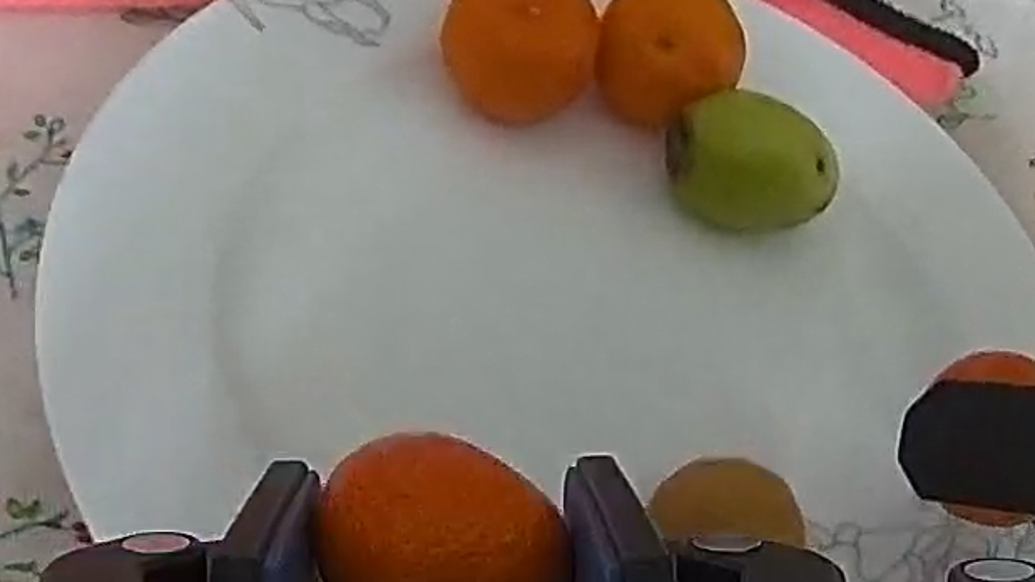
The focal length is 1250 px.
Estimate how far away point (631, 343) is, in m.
0.234
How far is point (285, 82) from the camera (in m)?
0.252
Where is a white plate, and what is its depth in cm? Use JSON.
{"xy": [296, 251], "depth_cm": 23.1}
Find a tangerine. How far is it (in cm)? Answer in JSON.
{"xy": [667, 34], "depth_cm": 25.8}
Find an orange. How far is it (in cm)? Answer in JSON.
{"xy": [445, 554], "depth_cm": 13.0}
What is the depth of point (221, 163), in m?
0.235
